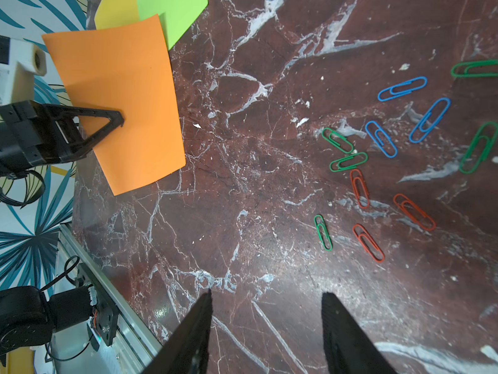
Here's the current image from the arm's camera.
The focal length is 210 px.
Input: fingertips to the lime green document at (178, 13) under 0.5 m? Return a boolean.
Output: true
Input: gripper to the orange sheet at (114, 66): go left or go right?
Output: left
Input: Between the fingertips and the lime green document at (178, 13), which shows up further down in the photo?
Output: the fingertips
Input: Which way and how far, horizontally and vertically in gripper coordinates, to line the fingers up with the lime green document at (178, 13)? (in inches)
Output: left 4.8 in; up 6.1 in
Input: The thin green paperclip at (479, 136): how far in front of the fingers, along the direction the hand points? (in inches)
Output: 2.3 in
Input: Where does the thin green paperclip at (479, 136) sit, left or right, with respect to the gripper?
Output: right
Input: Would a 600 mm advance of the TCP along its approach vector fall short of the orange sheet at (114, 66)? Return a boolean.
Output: false
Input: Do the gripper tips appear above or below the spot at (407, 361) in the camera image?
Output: above
